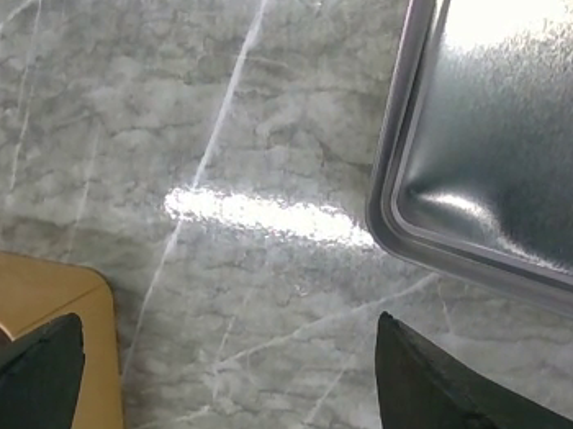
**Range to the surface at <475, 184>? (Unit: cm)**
The z-distance from the camera to the surface at <475, 184> is 18.4 centimeters.

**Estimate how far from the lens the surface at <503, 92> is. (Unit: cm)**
The depth of the surface at <503, 92> is 17.5 centimeters.

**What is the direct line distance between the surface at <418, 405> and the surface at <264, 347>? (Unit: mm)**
The surface at <418, 405> and the surface at <264, 347> are 124 millimeters apart.

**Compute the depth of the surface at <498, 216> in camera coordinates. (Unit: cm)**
The surface at <498, 216> lies at roughly 18.4 centimeters from the camera.

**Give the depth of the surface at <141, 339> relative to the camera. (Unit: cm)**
Along the camera's viewing axis, the surface at <141, 339> is 24.8 centimeters out.

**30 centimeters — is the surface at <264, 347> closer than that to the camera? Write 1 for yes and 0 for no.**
1

